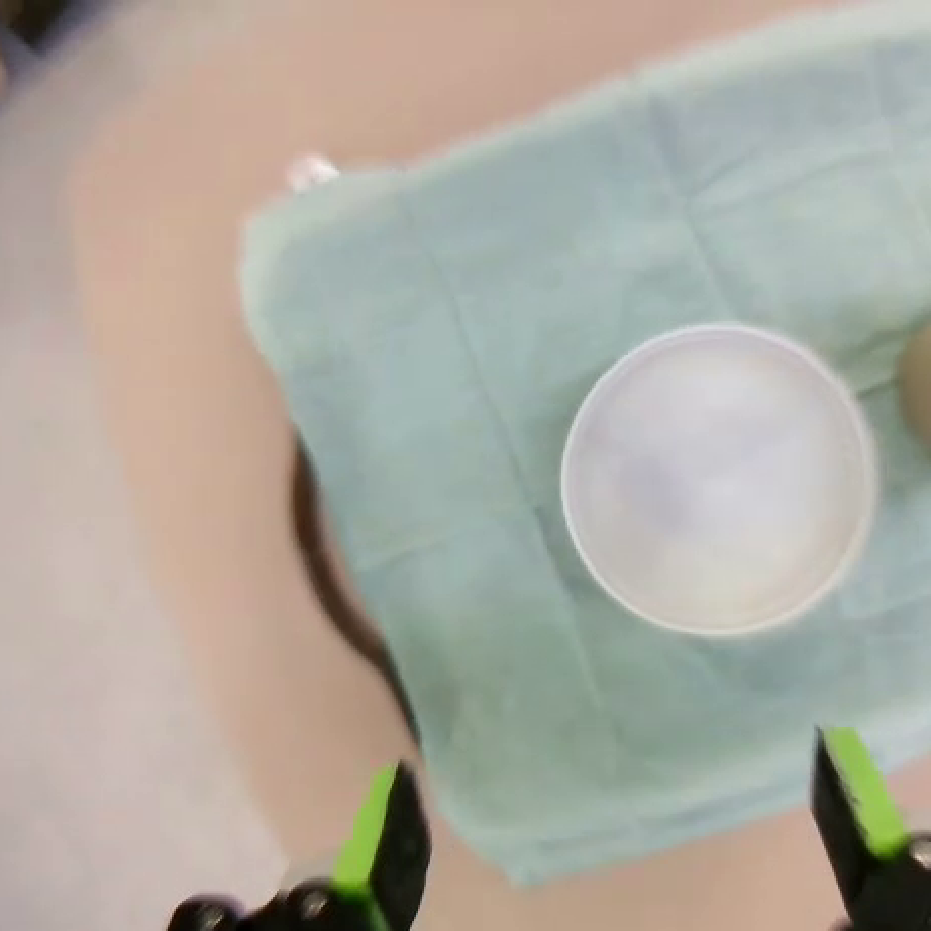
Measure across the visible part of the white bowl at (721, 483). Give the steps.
Real size ≈ 13.4 cm
Edges: (719, 324), (719, 635)
Size in the image = 635 - 324 = 311 px
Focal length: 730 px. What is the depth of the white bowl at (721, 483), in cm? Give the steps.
Depth = focal length * real size / size in the image = 730 * 13.4 / 311 = 31.5 cm
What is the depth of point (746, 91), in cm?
30.3
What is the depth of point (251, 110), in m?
0.307
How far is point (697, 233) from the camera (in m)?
0.310
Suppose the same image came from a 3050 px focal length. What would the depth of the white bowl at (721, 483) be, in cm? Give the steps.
Depth = focal length * real size / size in the image = 3050 * 13.4 / 311 = 131.4 cm
